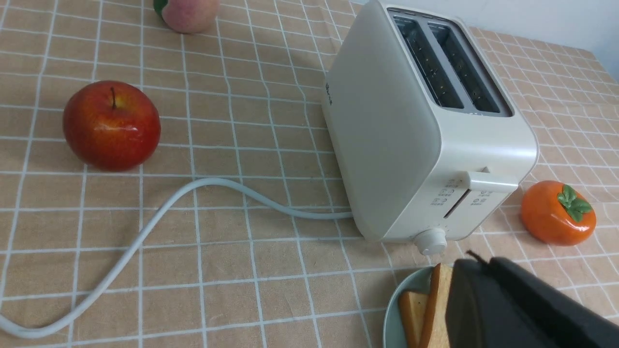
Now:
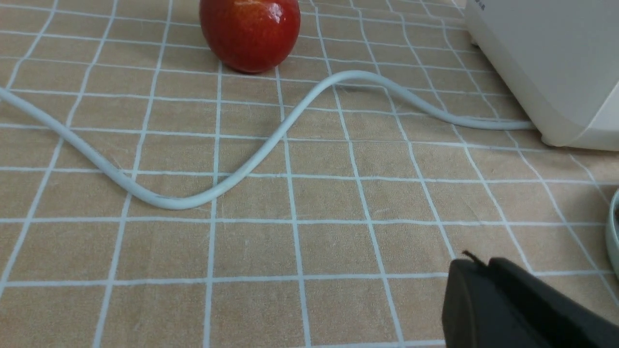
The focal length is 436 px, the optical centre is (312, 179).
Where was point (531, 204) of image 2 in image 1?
[337, 294]
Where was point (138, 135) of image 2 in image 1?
[4, 256]
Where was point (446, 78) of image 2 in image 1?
[297, 163]
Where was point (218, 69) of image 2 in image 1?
[84, 168]
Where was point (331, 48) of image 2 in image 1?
[197, 131]
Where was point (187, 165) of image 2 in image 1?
[47, 287]
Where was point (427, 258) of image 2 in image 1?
out of view
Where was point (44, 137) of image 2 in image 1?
out of view
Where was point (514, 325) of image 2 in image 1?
on the gripper
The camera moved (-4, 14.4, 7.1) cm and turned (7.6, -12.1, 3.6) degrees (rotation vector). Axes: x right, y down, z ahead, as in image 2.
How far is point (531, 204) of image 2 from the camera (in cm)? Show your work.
Same point in image 1: (337, 294)
Lens distortion: small
With the camera's turn undone = (337, 294) rotated by (-7.6, 12.1, -3.6) degrees = (445, 359)
Parallax in y = 359 - 204 = 155 px
Pixels from centre = 359 - 179 = 180 px
Depth = (focal length * move down - pixels from centre * move ahead) / parallax = (436 * 14.4 - 180 * 7.1) / 155 = (6278.4 - 1278) / 155 = 5000.4 / 155 = 32.3 cm
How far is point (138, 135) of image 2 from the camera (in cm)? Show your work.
Same point in image 1: (4, 256)
Lens distortion: small
With the camera's turn undone = (4, 256) rotated by (-7.6, 12.1, -3.6) degrees = (125, 320)
Parallax in y = 320 - 135 = 185 px
Pixels from centre = 320 - 179 = 141 px
Depth = (focal length * move down - pixels from centre * move ahead) / parallax = (436 * 14.4 - 141 * 7.1) / 185 = (6278.4 - 1001.1) / 185 = 5277.3 / 185 = 28.5 cm
